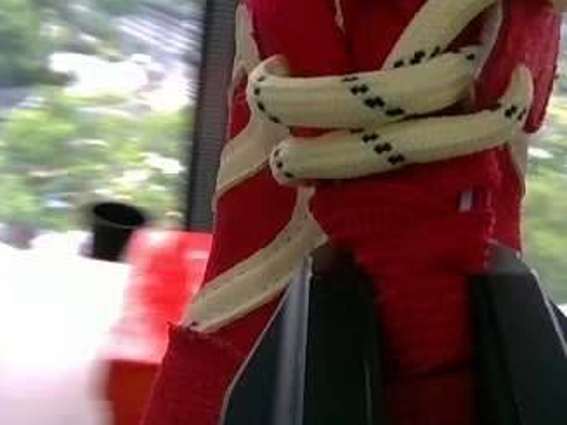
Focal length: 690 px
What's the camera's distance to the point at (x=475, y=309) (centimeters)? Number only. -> 7.1
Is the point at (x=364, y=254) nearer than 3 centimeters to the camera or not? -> no
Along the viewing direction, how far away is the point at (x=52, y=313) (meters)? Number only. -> 0.511
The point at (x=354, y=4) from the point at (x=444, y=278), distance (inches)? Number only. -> 1.5
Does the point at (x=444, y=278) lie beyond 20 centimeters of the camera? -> no
